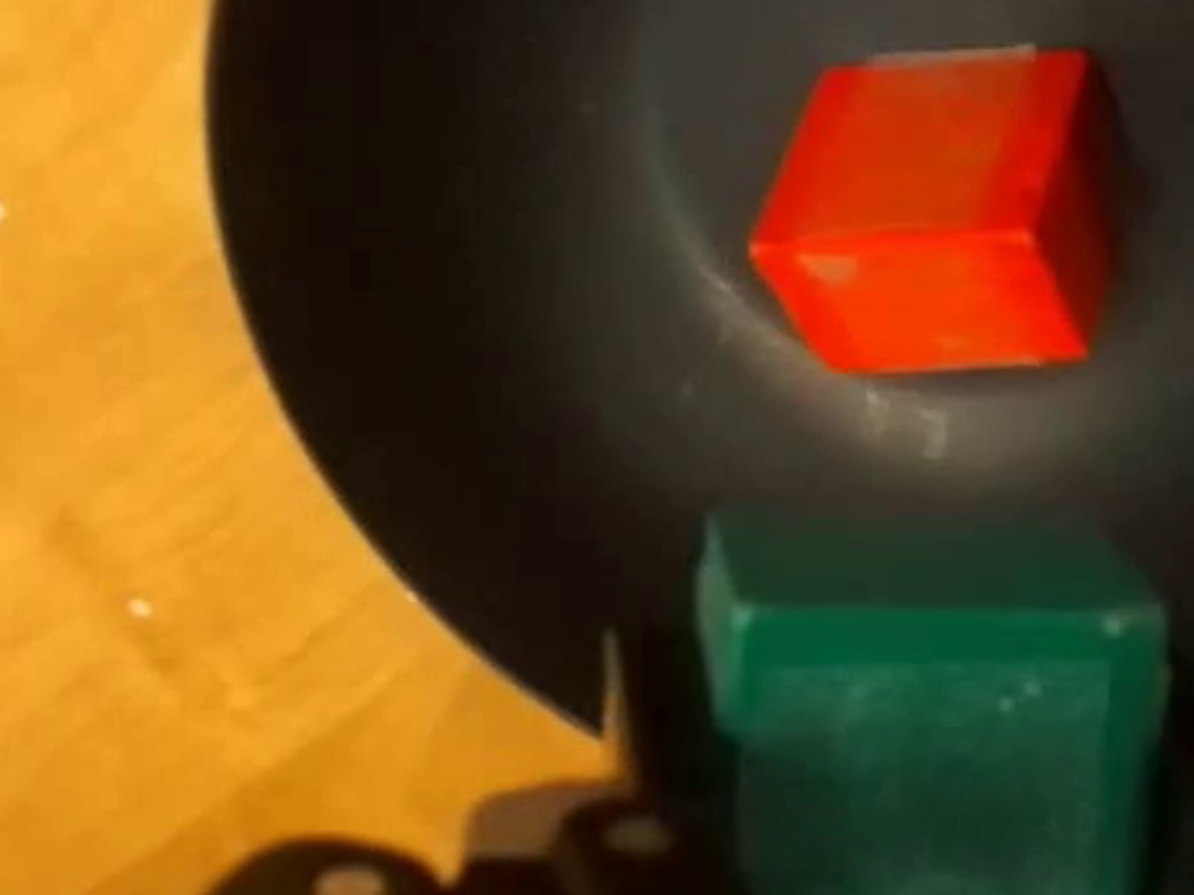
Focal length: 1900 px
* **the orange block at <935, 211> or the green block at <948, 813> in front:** The green block
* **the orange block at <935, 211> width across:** 48 mm
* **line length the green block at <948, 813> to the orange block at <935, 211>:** 129 mm
